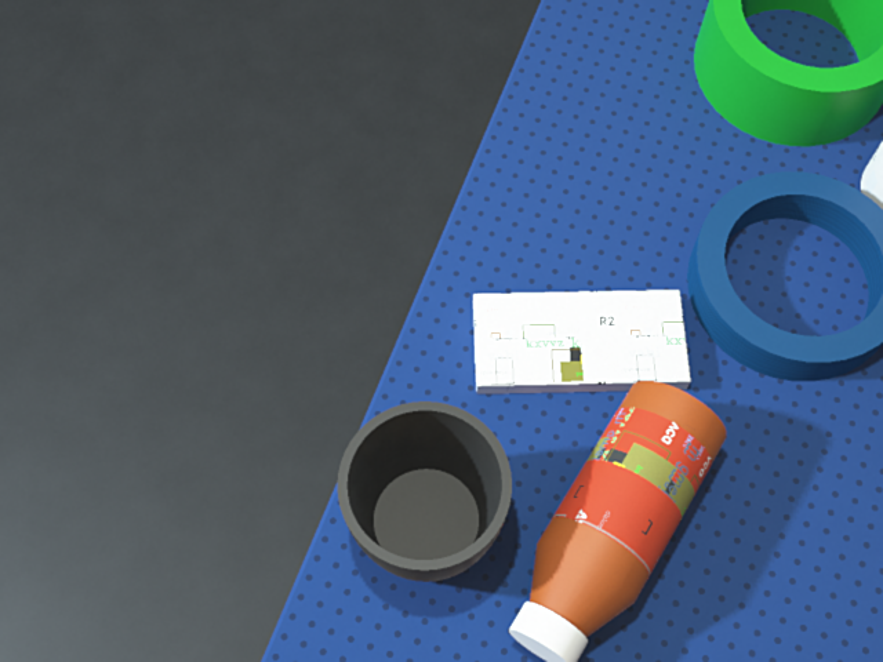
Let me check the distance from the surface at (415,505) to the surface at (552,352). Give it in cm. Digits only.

10

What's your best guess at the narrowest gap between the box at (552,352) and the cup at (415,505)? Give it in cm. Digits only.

4

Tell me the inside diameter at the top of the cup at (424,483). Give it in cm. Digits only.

6

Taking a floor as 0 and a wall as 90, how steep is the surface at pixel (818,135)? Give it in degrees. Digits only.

90

